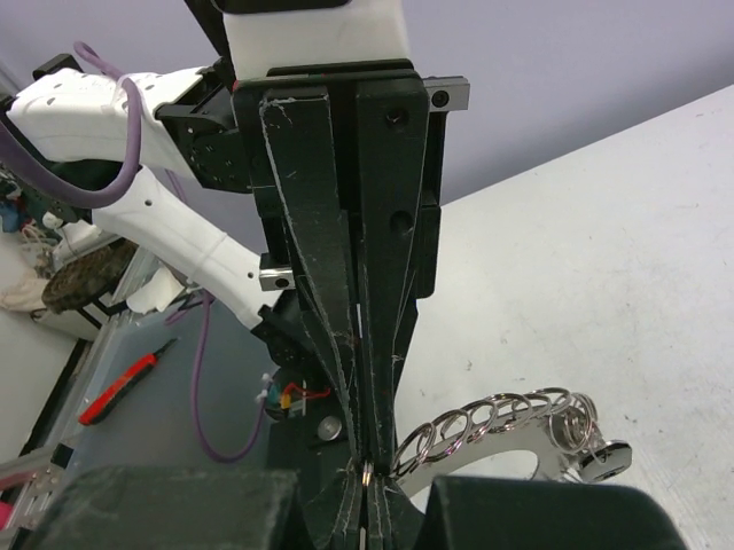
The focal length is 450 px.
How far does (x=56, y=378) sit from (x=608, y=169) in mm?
2722

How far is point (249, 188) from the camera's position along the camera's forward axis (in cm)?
28.2

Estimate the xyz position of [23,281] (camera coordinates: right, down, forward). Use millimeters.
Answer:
(-1823, 43, 2383)

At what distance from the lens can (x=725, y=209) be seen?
0.479m

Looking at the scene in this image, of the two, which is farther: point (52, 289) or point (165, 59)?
point (52, 289)

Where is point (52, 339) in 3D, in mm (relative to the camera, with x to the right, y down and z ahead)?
(-1680, 358, 2400)

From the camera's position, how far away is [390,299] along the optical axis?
13.6 centimetres

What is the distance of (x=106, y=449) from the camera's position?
66.0 centimetres

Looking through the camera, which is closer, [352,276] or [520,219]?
[352,276]

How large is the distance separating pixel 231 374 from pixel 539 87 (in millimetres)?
603

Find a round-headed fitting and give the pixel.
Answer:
(608, 460)

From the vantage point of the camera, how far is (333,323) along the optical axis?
0.135 m

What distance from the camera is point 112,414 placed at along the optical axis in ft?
2.334

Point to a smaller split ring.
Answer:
(572,427)

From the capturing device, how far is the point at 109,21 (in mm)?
547

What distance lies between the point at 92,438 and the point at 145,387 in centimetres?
10.3

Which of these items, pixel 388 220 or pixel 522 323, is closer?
pixel 388 220

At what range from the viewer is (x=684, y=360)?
39.4 centimetres

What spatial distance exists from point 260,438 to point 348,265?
473 mm
